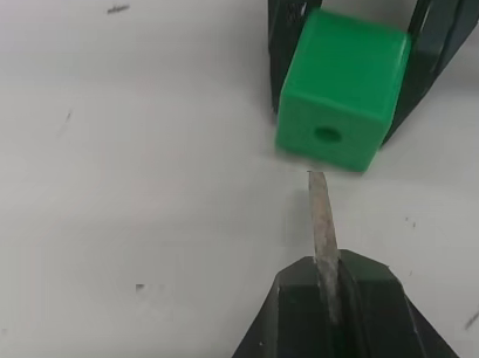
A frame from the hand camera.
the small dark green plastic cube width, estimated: 2.9 centimetres
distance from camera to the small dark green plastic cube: 12.2 centimetres
